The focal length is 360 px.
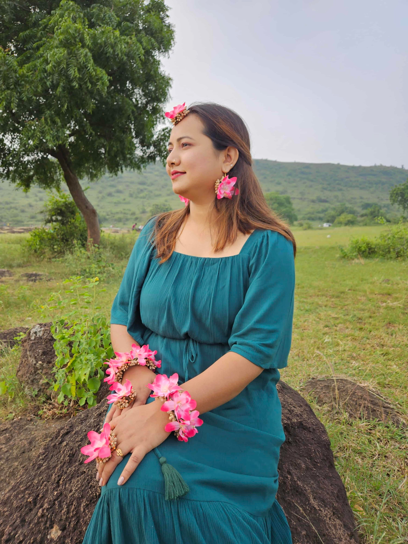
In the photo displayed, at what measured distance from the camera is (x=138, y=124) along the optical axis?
9703 mm

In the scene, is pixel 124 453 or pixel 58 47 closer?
pixel 124 453

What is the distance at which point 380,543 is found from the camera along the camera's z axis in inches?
70.9

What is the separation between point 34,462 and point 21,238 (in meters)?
12.4

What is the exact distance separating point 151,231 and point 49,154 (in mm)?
9046

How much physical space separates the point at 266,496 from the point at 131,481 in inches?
21.0

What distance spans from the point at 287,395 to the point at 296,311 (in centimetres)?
400

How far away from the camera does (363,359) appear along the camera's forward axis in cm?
411

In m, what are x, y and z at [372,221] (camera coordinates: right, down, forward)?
(12.97, -3.92, 27.77)

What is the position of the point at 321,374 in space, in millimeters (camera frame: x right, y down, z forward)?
(1180, 1027, 3627)

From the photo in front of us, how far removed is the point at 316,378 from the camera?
11.4ft

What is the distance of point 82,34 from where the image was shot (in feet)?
23.6

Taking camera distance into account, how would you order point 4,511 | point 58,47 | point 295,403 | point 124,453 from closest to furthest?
point 124,453
point 4,511
point 295,403
point 58,47

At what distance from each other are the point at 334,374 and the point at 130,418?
274 centimetres

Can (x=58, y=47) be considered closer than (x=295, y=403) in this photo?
No

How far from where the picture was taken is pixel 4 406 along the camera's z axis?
2916 mm

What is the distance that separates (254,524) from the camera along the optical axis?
4.10ft

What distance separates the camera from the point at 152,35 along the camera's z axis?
9.13 meters

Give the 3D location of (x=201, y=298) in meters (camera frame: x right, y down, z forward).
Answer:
(-0.01, 0.12, 1.61)

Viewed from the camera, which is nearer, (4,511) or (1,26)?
(4,511)

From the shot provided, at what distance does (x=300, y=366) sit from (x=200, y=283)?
265 centimetres

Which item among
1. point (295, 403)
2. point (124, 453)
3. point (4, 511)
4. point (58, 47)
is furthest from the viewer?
point (58, 47)

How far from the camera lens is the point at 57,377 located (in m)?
2.51
